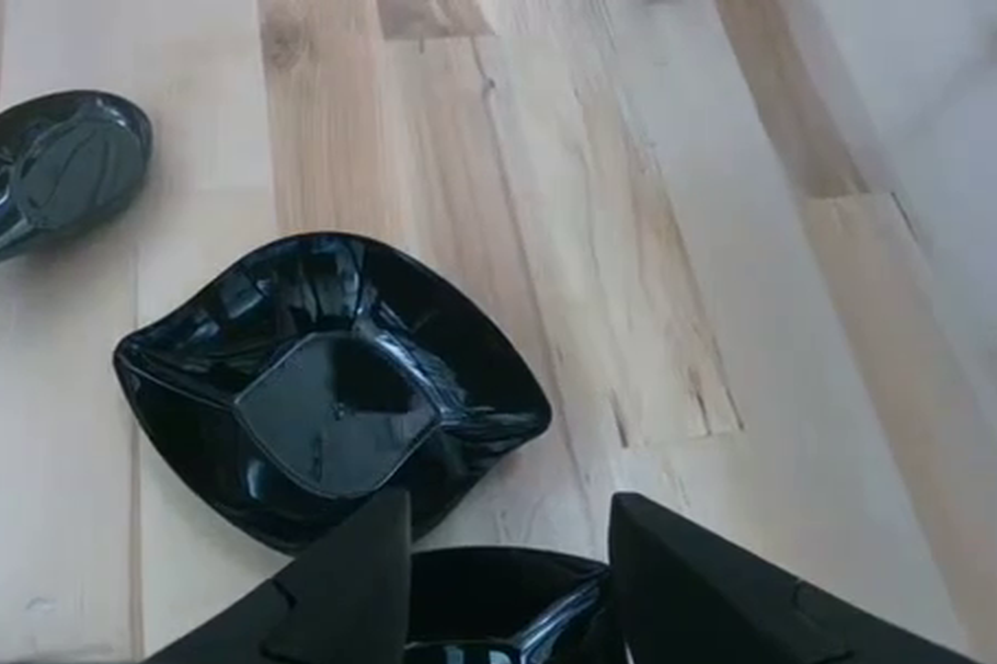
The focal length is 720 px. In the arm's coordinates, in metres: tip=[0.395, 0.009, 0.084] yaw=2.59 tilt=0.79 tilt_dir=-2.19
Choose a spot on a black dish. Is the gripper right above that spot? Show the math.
Black dish: pixel (476, 660)
Where the gripper would land: (473, 586)
Offset right in the picture ≈ 0.001 m
Offset up in the picture ≈ -0.016 m
Picture right, in the arm's axes = (cos(yaw), sin(yaw)) = (cos(2.59), sin(2.59)) = (-0.852, 0.524)
Picture up, in the arm's axes = (-sin(yaw), cos(yaw)) = (-0.524, -0.852)
Move = offset right * picture right + offset up * picture up = 0.001 * (-0.852, 0.524) + (-0.016) * (-0.524, -0.852) = (0.008, 0.014) m
Goal = tip + move = (0.395, 0.009) + (0.008, 0.014) = (0.403, 0.023) m
Distance to move = sqrt(0.008^2 + 0.014^2) = 0.016 m
Lined up (within 0.02 m)? 0.016 < 0.02, so yes
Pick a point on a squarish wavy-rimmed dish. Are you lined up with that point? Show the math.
Squarish wavy-rimmed dish: pixel (329, 388)
Where the gripper would land: (473, 586)
Offset right in the picture ≈ -0.036 m
Offset up in the picture ≈ 0.049 m
Picture right, in the arm's axes = (cos(yaw), sin(yaw)) = (cos(2.59), sin(2.59)) = (-0.852, 0.524)
Picture up, in the arm's axes = (-sin(yaw), cos(yaw)) = (-0.524, -0.852)
Move = offset right * picture right + offset up * picture up = -0.036 * (-0.852, 0.524) + 0.049 * (-0.524, -0.852) = (0.005, -0.061) m
Goal = tip + move = (0.395, 0.009) + (0.005, -0.061) = (0.400, -0.052) m
Distance to move = sqrt(0.005^2 + (-0.061)^2) = 0.061 m
Lined up (within 0.02 m)? 0.061 >= 0.02, so no
